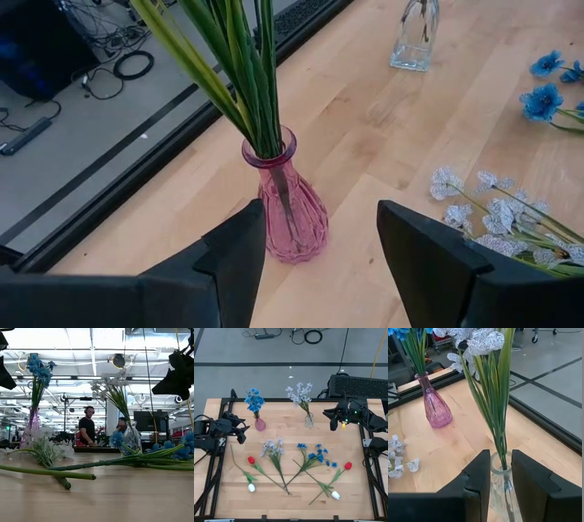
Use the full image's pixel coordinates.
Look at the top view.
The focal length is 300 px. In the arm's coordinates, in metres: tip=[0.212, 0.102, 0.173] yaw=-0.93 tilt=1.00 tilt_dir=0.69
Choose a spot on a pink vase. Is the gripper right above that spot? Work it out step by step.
Pink vase: at (292, 214)
Spot straight below the gripper: (324, 315)
Error right in the picture ≈ -0.021 m
Error up in the picture ≈ 0.061 m
Picture right, in the arm's axes = (cos(yaw), sin(yaw)) = (cos(-0.93), sin(-0.93)) = (0.598, -0.802)
Picture up, in the arm's axes = (-sin(yaw), cos(yaw)) = (0.802, 0.598)
Move = error right × picture right + error up × picture up = -0.021 × (0.598, -0.802) + 0.061 × (0.802, 0.598) = (0.036, 0.053) m
New position = tip + move = (0.212, 0.102) + (0.036, 0.053) = (0.248, 0.155) m
Length of the move = √(0.036² + 0.053²) = 0.064 m
Lined up (within 0.02 m)? 0.064 ≥ 0.02, so no
